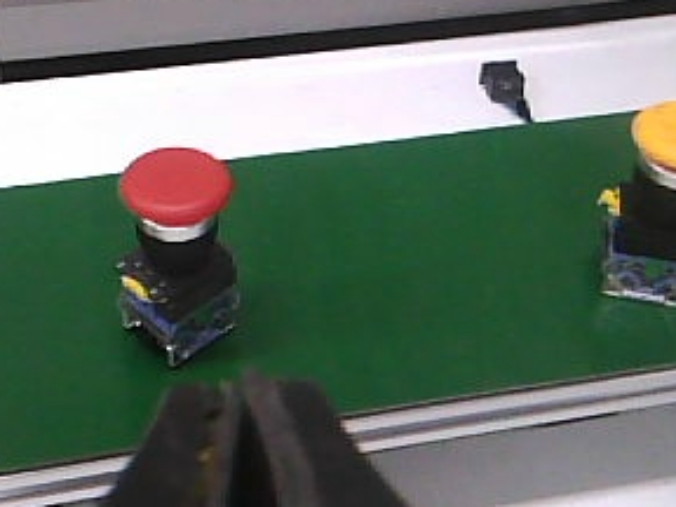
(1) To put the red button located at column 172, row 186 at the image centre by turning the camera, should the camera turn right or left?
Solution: left
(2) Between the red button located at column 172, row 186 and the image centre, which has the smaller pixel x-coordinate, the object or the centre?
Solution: the object
